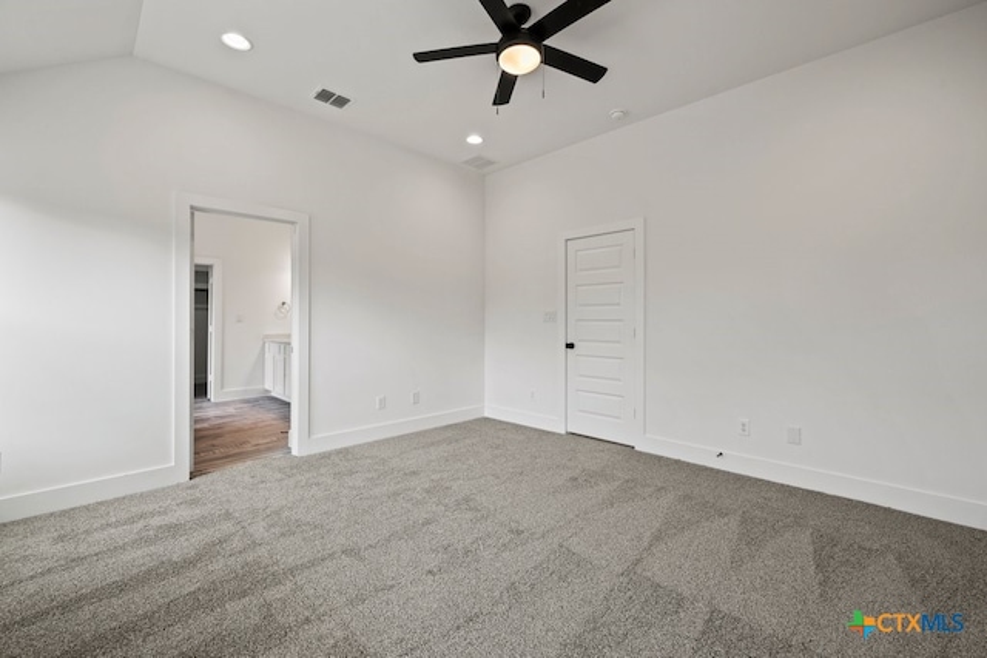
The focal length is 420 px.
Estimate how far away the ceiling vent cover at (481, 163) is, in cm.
496.9
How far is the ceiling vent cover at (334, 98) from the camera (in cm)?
360.2
